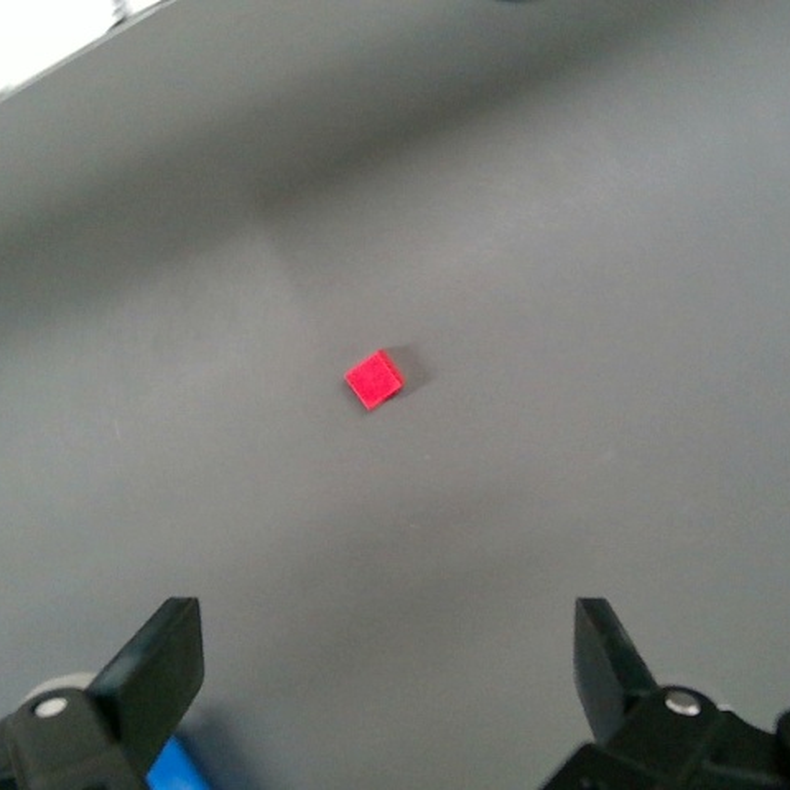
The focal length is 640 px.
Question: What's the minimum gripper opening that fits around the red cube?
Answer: 1.8 inches.

